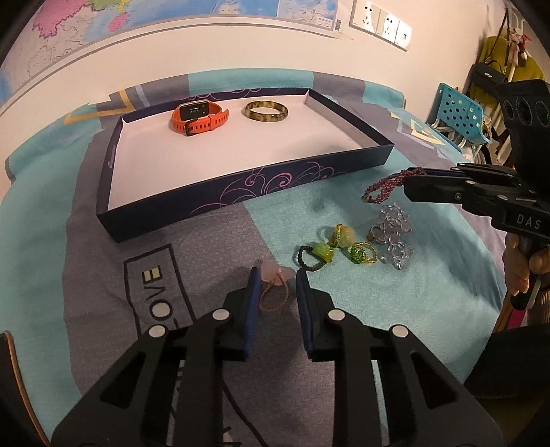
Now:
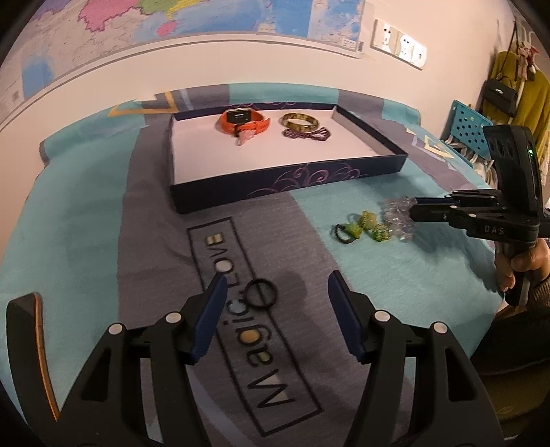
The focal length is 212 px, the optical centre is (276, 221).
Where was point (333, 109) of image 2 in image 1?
[307, 94]
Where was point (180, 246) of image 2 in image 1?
[116, 285]
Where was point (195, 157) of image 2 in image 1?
[139, 166]
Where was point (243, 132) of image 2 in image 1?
[195, 130]
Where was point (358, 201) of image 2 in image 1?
[331, 209]
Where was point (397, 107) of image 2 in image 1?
[379, 89]
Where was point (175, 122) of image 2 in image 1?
[125, 125]
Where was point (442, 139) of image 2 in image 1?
[429, 123]
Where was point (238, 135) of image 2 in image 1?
[190, 134]
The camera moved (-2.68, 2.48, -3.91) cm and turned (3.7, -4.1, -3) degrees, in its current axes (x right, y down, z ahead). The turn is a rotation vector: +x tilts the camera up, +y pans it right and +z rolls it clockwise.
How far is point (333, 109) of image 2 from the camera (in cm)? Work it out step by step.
Same point in image 1: (307, 94)
Lens distortion: too large to triangulate
Depth by eye ≈ 35.7 cm
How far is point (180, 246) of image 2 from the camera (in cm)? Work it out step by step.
Same point in image 1: (116, 285)
Lens distortion: too large to triangulate
Depth by eye ≈ 15.0 cm
